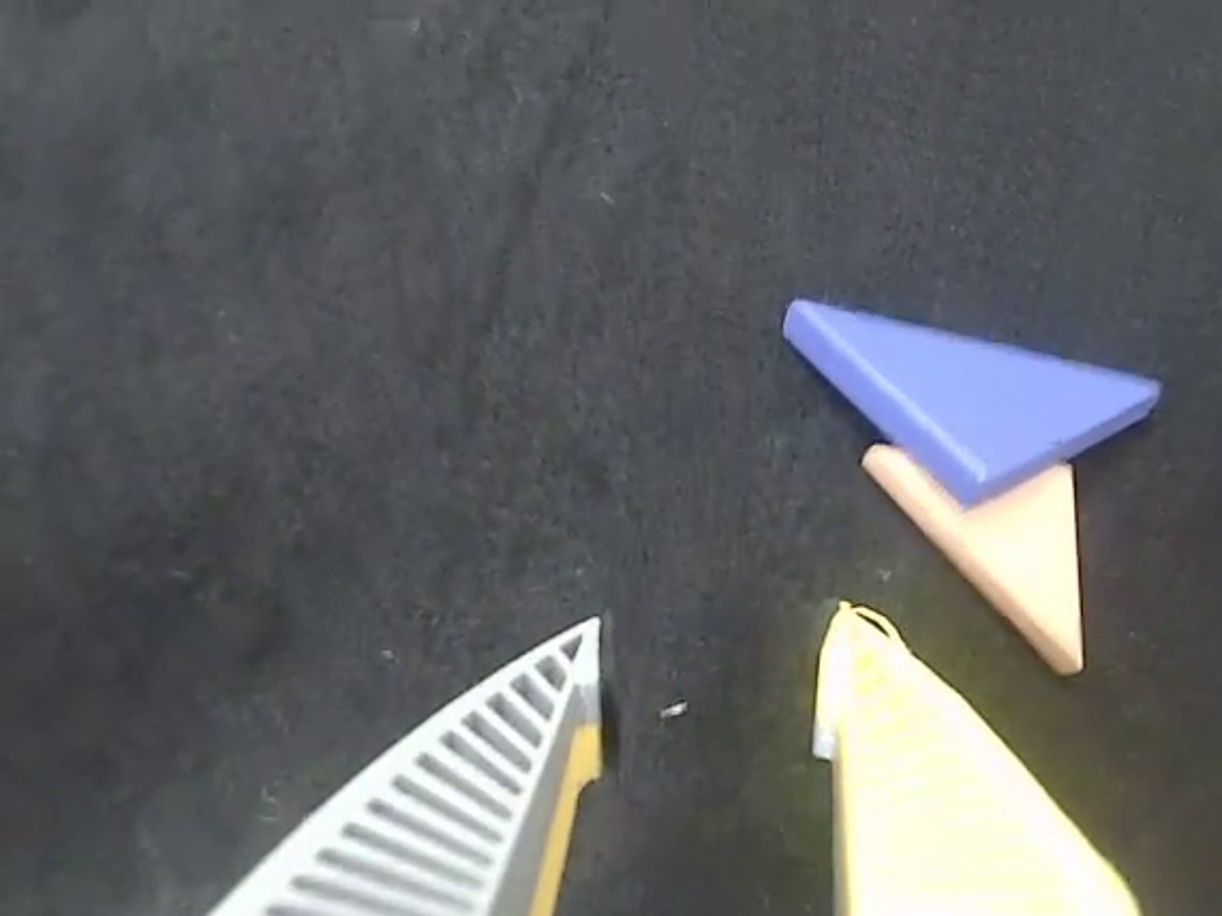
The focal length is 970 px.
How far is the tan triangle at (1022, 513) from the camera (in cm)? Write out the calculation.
Physical span ≈ 2.7 cm
Edges: (960, 573), (1071, 467)
Apparent span = sqrt((1071 - 960)^2 + (573 - 467)^2) = 153 px
Depth = focal length * physical span / apparent span = 970 * 2.7 / 153 = 17.1 cm
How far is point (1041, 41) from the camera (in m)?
0.193
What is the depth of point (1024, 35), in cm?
19.3
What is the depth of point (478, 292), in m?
0.175
